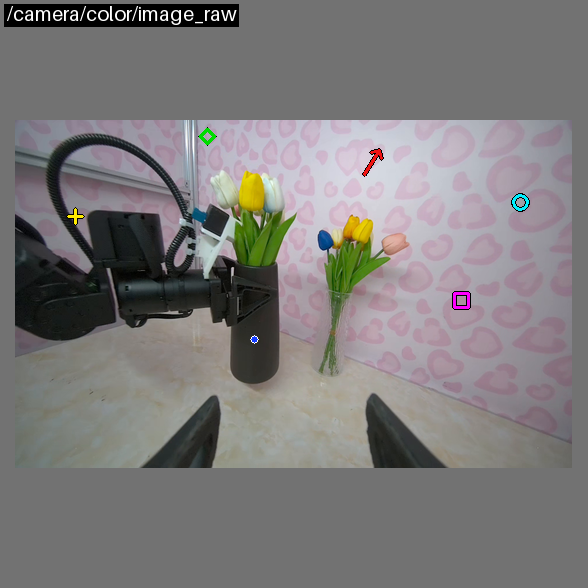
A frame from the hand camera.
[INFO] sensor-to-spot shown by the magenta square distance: 44.6 centimetres
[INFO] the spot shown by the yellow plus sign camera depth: 51.4 centimetres
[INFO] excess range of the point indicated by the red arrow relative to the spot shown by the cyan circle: 9.3 centimetres
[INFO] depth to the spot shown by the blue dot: 33.6 centimetres
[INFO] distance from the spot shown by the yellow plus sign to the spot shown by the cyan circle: 102.3 centimetres
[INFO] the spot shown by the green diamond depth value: 68.7 centimetres
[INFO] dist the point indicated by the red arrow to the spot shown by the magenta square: 38.4 centimetres
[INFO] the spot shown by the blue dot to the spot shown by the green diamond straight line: 73.0 centimetres
